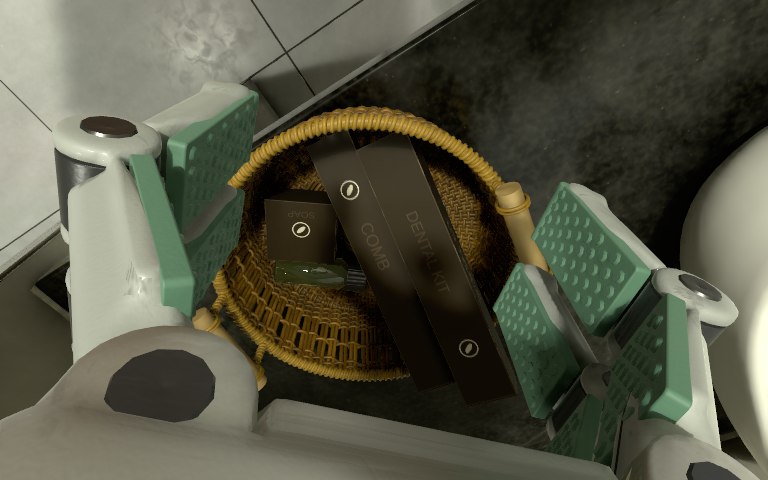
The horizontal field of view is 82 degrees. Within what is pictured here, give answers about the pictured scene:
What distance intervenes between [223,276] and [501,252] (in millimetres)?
186

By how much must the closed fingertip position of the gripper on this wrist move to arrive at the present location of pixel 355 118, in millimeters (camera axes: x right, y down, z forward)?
(-17, -60, 102)

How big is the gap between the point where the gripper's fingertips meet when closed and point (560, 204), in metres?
0.050

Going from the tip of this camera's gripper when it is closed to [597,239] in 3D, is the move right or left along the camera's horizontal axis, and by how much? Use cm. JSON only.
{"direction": "right", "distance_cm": 4.9}

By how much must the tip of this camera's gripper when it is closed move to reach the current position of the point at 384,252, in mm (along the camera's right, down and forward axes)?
(-2, 12, 165)

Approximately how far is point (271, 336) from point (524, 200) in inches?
7.90

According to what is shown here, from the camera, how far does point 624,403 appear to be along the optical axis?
7.0 centimetres

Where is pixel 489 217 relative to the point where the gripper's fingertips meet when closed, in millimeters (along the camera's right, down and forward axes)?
(73, -13, 184)

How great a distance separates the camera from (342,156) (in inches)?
11.23

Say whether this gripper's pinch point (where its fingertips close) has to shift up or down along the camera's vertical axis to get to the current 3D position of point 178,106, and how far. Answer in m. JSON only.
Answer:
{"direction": "up", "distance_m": 0.025}

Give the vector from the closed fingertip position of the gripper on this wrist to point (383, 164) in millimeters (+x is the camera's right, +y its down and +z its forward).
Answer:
(-2, -44, 149)

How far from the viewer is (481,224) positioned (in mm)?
334

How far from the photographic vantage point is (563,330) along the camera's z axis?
0.118 meters

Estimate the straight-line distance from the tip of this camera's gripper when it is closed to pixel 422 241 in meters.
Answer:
0.154

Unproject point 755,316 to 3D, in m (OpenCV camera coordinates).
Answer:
(0.196, 0.040, 0.233)

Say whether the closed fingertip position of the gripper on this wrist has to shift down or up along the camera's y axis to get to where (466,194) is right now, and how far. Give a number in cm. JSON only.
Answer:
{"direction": "up", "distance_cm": 3.0}

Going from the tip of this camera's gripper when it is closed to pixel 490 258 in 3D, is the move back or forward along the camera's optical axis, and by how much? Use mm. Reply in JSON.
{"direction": "forward", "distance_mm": 192}

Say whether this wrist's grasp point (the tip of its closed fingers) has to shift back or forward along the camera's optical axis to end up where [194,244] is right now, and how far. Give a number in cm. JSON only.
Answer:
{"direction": "back", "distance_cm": 2.4}

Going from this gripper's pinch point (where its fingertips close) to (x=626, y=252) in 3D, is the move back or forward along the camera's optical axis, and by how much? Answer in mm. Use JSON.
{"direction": "back", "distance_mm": 32}

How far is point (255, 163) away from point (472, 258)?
0.606ft
